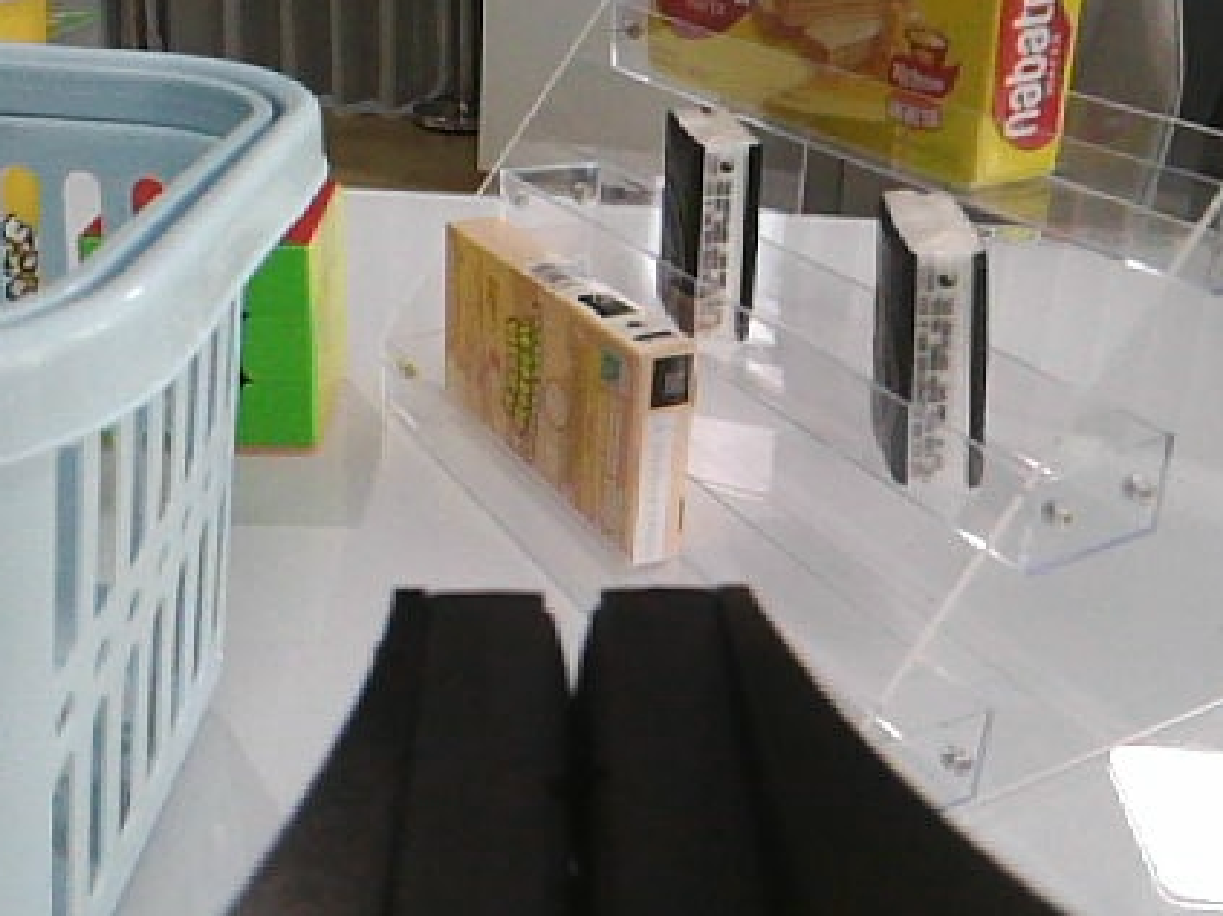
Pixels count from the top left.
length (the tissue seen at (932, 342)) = 84 mm
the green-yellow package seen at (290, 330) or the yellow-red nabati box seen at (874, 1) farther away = the green-yellow package
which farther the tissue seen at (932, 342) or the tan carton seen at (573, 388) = the tan carton
